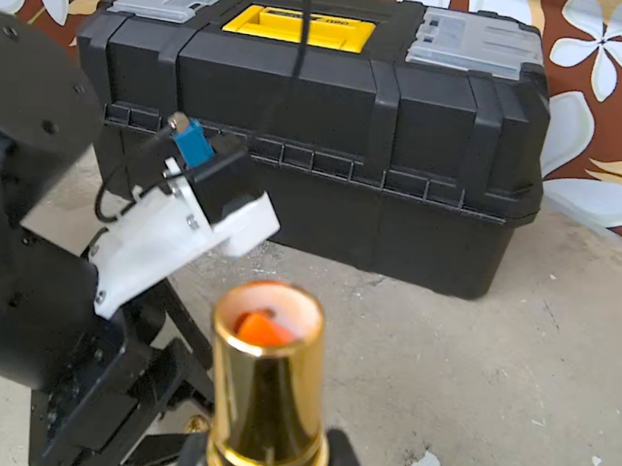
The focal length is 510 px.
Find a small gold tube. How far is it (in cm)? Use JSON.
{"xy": [265, 439], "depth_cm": 7.3}
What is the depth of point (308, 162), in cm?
41.6
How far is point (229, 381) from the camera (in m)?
0.072
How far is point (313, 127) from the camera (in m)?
0.406
